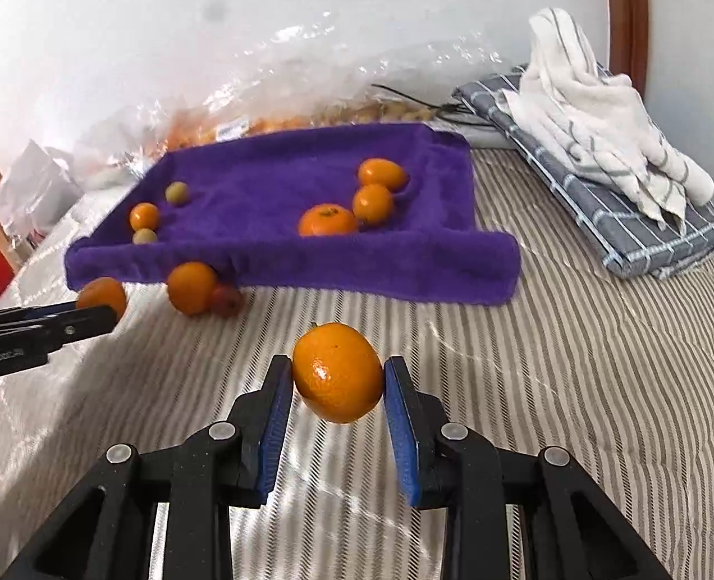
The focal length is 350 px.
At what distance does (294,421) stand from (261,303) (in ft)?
0.31

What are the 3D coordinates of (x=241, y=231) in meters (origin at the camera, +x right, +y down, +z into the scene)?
(-0.102, -0.051, 0.290)

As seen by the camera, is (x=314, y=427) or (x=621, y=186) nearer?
(x=314, y=427)

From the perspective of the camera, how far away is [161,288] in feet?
0.85

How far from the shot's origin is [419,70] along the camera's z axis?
0.35 metres

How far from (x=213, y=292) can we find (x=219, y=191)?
0.577 ft

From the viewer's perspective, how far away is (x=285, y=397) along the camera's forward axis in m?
0.10

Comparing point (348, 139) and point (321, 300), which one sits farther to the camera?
point (348, 139)

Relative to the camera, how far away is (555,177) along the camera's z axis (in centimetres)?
25.0

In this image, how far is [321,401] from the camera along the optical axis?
0.11m

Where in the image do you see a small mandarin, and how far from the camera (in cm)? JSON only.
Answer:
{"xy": [337, 373], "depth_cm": 10.7}

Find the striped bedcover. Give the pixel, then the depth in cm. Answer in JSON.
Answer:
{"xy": [556, 373], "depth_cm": 17.0}

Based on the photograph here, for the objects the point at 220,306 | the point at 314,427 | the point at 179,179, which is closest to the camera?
the point at 314,427

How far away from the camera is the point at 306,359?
4.39 inches

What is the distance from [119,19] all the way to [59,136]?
32.8 cm

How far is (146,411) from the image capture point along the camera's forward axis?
178mm

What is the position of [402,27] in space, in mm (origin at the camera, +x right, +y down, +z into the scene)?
(72, -378, 394)

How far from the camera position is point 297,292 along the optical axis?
23.8 cm

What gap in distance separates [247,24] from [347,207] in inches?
15.12
